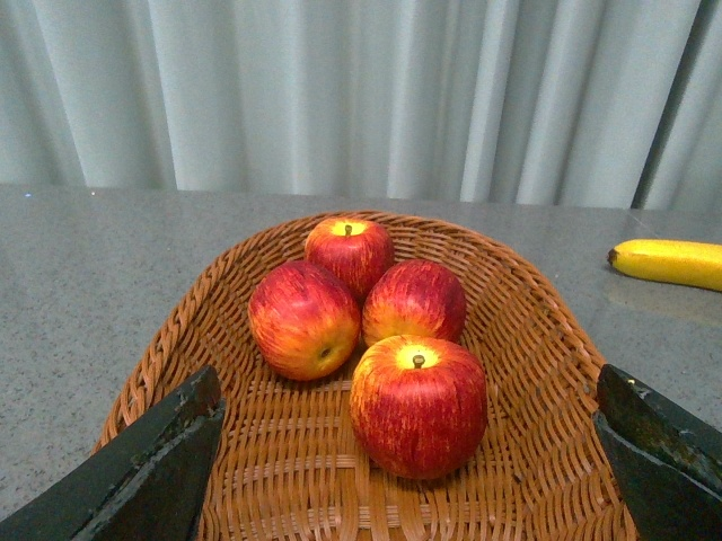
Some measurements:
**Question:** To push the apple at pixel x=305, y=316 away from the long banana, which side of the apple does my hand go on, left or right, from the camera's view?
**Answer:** right

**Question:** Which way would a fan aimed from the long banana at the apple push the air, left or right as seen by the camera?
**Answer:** left

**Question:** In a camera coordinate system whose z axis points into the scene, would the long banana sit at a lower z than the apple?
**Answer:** no

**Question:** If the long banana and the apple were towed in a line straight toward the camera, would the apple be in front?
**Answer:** yes

